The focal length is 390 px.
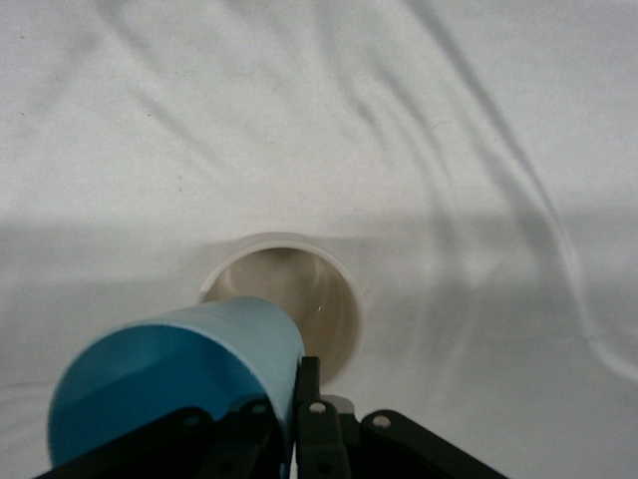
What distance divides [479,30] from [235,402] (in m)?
0.311

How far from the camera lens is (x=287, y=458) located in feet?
0.368

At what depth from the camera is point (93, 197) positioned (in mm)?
264

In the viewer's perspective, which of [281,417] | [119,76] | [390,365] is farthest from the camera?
[390,365]

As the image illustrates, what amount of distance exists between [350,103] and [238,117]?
82 mm

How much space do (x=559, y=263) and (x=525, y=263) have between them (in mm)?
33

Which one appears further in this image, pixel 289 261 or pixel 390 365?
pixel 390 365

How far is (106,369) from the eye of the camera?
0.468ft

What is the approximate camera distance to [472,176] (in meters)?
0.306

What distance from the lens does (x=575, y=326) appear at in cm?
33.9

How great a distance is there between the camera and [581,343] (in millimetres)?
342

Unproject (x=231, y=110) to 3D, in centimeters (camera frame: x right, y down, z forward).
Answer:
(-6.4, -9.4, 27.2)

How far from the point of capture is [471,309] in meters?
0.321

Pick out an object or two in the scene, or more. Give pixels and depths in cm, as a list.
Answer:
- white mug (299, 299): 29.6 cm
- blue cup (179, 384): 17.6 cm

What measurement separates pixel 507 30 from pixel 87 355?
34.5 cm

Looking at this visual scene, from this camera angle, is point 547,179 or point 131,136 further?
point 547,179

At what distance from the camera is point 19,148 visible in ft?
0.833

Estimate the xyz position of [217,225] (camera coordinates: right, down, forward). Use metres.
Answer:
(-0.076, -0.014, 0.280)
